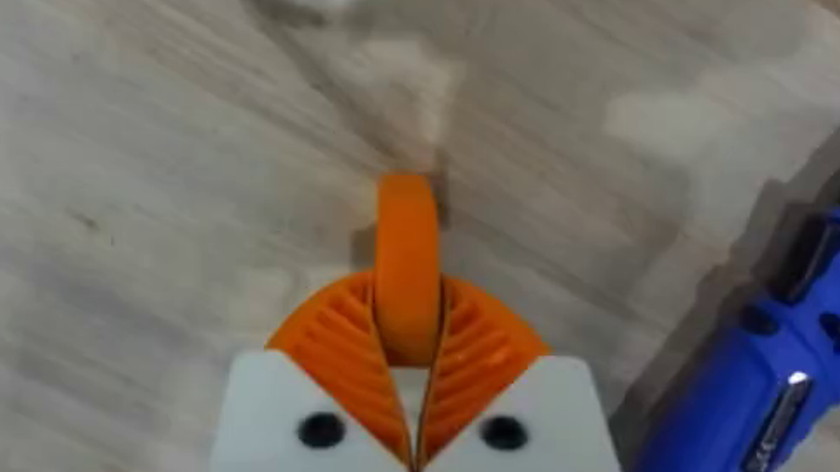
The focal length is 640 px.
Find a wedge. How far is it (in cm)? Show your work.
Pixel: (408, 266)
Endpoints: (374, 269), (439, 269)
Apparent size = 439 - 374 = 65 px
Physical size ≈ 1.9 cm
Depth = focal length * physical size / apparent size = 640 * 1.9 / 65 = 18.7 cm
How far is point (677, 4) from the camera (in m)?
0.23
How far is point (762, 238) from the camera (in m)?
0.26
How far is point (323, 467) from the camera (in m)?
0.13
